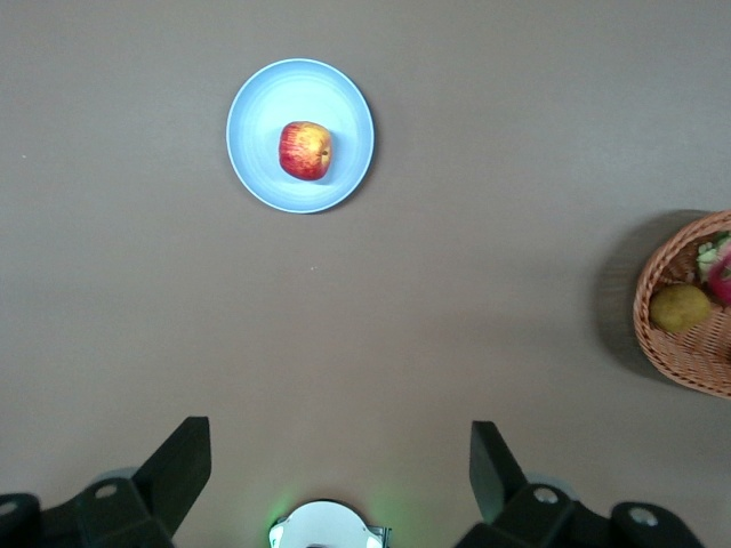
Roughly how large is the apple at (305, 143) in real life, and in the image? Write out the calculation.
True size: about 7.1 cm
Edge pixels: (305, 121), (305, 179)
Size in pixels = 179 - 121 = 58 px
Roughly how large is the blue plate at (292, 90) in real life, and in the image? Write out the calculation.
True size: about 19.8 cm
Edge pixels: (246, 82), (353, 188)
Size in pixels = sqrt((353 - 246)^2 + (188 - 82)^2) = 151 px
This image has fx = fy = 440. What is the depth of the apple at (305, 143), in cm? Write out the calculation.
Depth = focal length * true size / size in pixels = 440 * 7.1 / 58 = 53.9 cm
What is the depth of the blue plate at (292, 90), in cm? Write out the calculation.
Depth = focal length * true size / size in pixels = 440 * 19.8 / 151 = 57.7 cm
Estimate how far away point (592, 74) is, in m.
0.571
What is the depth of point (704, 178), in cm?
58.6
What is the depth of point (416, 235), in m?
0.629
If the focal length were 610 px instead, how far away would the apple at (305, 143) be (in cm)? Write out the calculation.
Depth = focal length * true size / size in pixels = 610 * 7.1 / 58 = 74.7 cm
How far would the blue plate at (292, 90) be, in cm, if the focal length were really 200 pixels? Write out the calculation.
Depth = focal length * true size / size in pixels = 200 * 19.8 / 151 = 26.2 cm
